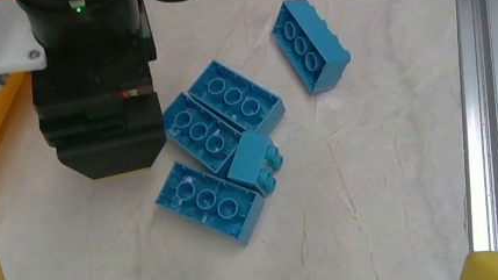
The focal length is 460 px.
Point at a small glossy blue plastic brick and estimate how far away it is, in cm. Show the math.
Position in the image: (219, 205)
Endpoints: (166, 180), (256, 221)
Apparent size = √((256 - 166)² + (221 - 180)²) = 99 px
Real size ≈ 6.6 cm
Depth = focal length · real size / apparent size = 460 · 6.6 / 99 = 30.7 cm
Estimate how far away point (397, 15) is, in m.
0.336
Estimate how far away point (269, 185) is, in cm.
29.0
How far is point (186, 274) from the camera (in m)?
0.295
